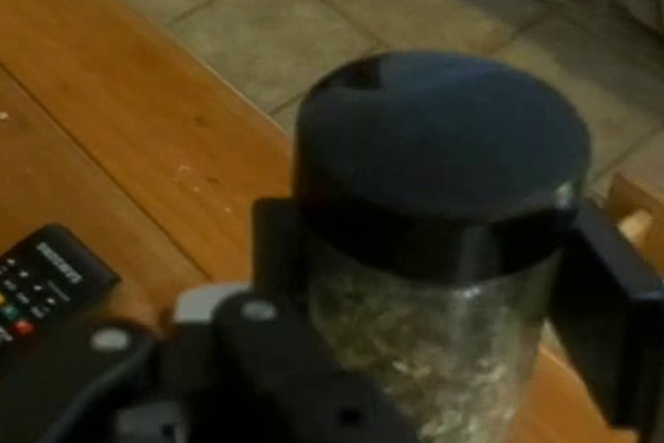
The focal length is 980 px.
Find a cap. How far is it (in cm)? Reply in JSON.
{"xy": [443, 141], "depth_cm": 14.3}
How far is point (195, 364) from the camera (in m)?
0.123
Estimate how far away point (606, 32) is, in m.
1.798
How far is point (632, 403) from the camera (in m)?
0.135
